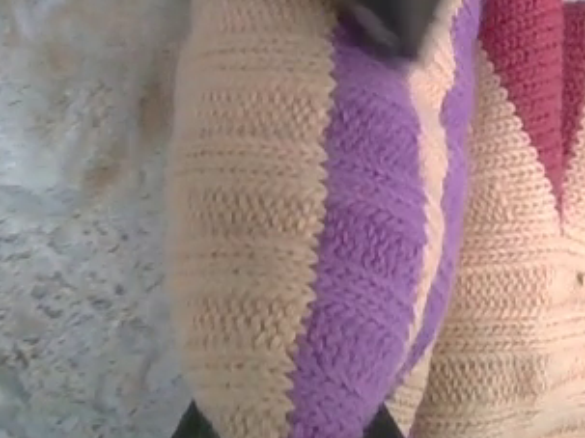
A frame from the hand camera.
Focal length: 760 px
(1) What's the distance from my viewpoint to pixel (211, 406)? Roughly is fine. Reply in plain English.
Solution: 3 inches.
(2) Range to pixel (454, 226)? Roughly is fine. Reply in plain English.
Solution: Its depth is about 4 inches.
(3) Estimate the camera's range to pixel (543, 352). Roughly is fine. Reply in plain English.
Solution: About 4 inches from the camera.
